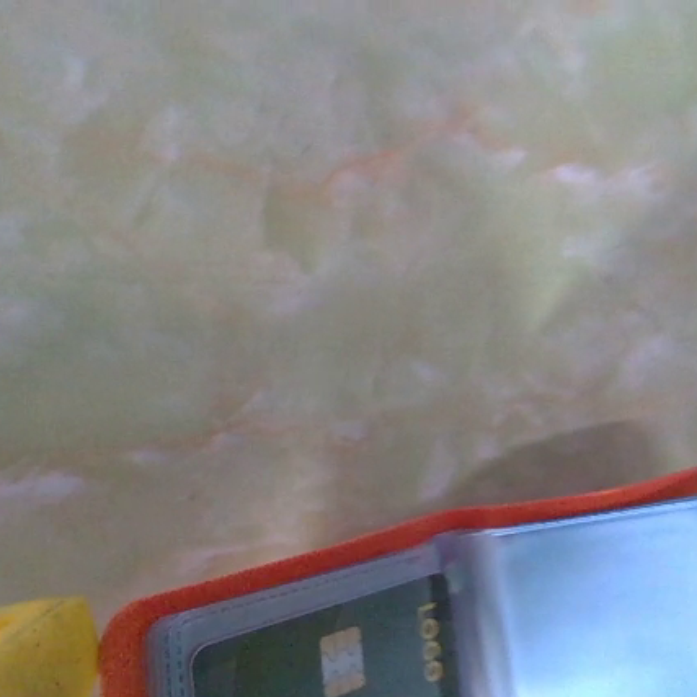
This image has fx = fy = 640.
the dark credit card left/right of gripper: left
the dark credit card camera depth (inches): 4.4
